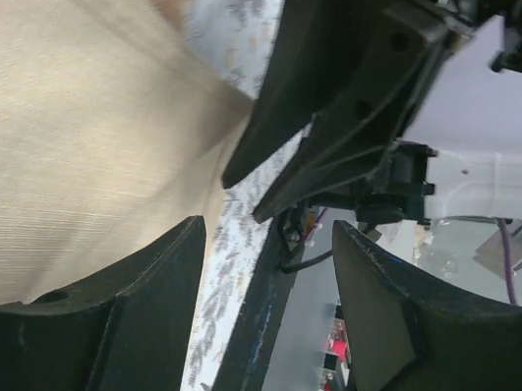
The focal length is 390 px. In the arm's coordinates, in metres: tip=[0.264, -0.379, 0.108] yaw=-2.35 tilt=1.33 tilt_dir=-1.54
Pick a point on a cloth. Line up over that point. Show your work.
Cloth: pixel (102, 132)
Spot straight below the gripper: (106, 213)
Error right in the image ≈ -0.002 m
Error up in the image ≈ 0.036 m
Image right, in the arm's axes = (cos(yaw), sin(yaw)) = (cos(-2.35), sin(-2.35)) = (-0.703, -0.711)
Image up, in the arm's axes = (-sin(yaw), cos(yaw)) = (0.711, -0.703)
Move = error right × image right + error up × image up = -0.002 × (-0.703, -0.711) + 0.036 × (0.711, -0.703) = (0.027, -0.024) m
New position = tip + move = (0.264, -0.379) + (0.027, -0.024) = (0.291, -0.403) m
Distance to move = √(0.027² + (-0.024)²) = 0.036 m
Lined up before the move (within 0.02 m)? 0.036 ≥ 0.02, so no
